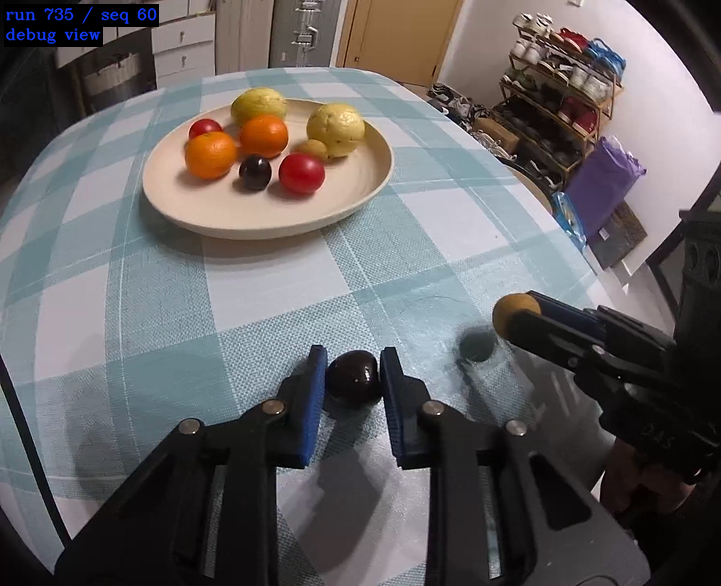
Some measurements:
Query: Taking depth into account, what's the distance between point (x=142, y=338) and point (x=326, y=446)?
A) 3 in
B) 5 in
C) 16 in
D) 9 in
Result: B)
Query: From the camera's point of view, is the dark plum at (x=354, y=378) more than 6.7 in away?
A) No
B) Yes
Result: A)
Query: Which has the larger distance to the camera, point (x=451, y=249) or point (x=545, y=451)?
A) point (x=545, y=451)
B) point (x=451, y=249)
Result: B)
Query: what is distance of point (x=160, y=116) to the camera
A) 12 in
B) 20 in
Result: A)
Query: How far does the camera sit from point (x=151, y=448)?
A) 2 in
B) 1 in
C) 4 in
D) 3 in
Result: C)
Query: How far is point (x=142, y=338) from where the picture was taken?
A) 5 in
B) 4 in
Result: A)
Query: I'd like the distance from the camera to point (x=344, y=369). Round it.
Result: 5 in
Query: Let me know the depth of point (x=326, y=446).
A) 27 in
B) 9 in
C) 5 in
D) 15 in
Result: C)
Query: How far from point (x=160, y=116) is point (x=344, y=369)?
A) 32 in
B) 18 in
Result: B)
